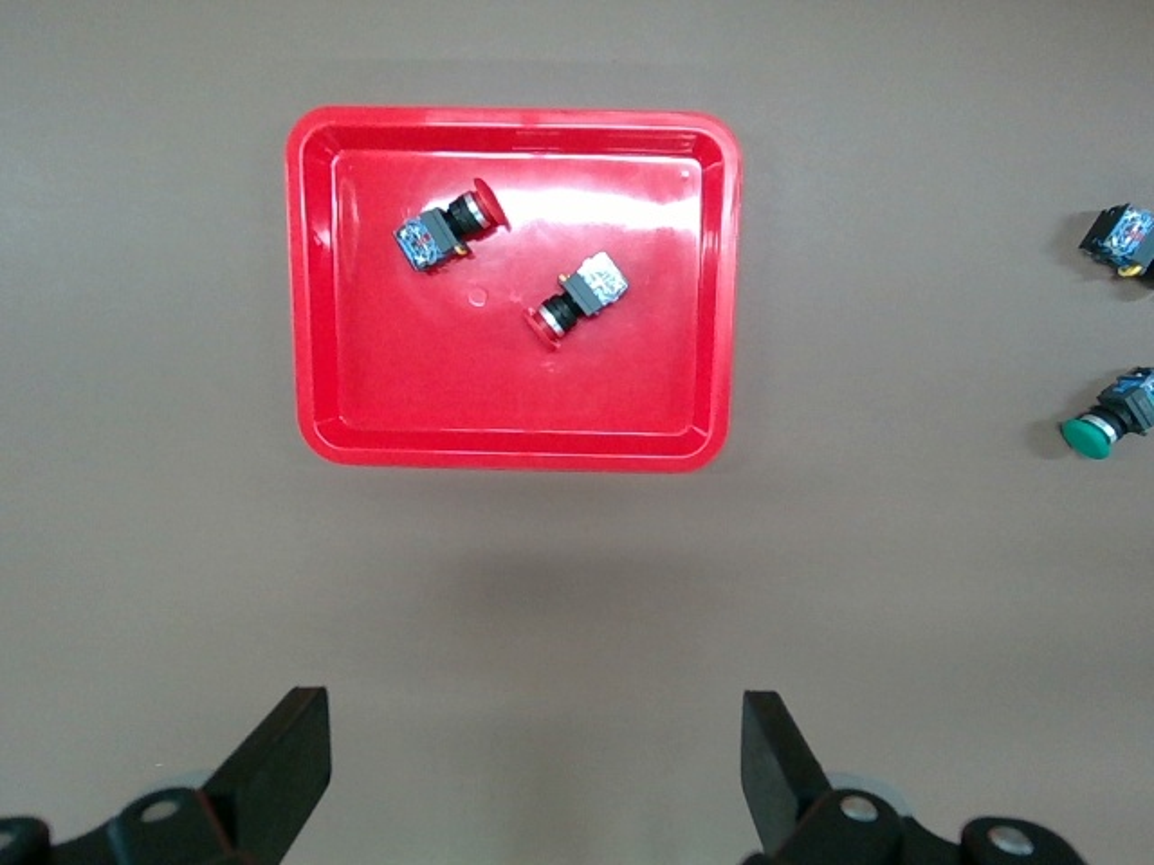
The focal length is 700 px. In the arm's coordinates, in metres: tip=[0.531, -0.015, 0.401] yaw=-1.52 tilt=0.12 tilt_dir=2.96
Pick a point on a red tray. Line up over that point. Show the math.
Red tray: at (512, 397)
Spot straight below the gripper: (582, 416)
Gap right in the image ≈ -0.055 m
Gap up in the image ≈ 0.017 m
Image right, in the arm's axes = (cos(yaw), sin(yaw)) = (cos(-1.52), sin(-1.52)) = (0.051, -0.999)
Image up, in the arm's axes = (-sin(yaw), cos(yaw)) = (0.999, 0.051)
Move = gap right · image right + gap up · image up = -0.055 · (0.051, -0.999) + 0.017 · (0.999, 0.051) = (0.014, 0.056) m
Target = tip + move = (0.531, -0.015) + (0.014, 0.056) = (0.545, 0.041) m
Distance to move = √(0.014² + 0.056²) = 0.058 m
Lined up already (within 0.02 m)? 0.058 ≥ 0.02, so no
